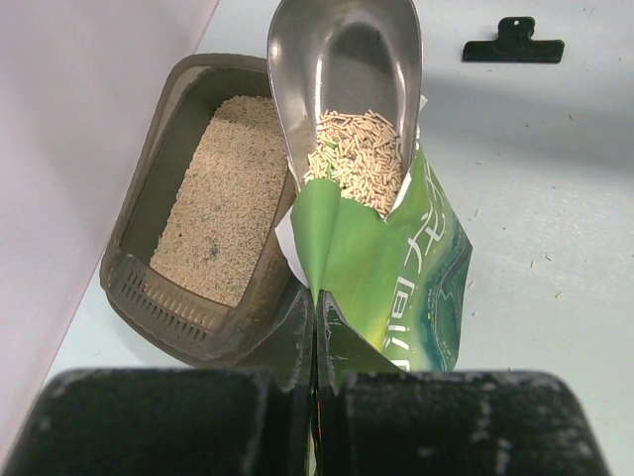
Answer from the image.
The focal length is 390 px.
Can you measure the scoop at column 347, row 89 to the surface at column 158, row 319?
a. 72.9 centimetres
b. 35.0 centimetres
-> b
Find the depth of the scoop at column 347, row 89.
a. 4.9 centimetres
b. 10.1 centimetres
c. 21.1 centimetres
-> c
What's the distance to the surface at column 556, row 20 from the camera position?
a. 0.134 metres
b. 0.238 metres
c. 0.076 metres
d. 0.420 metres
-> d
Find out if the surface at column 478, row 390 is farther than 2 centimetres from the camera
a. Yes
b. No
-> a
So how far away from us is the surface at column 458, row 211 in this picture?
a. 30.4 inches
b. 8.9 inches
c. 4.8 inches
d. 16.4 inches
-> d
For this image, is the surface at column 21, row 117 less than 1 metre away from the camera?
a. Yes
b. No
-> a
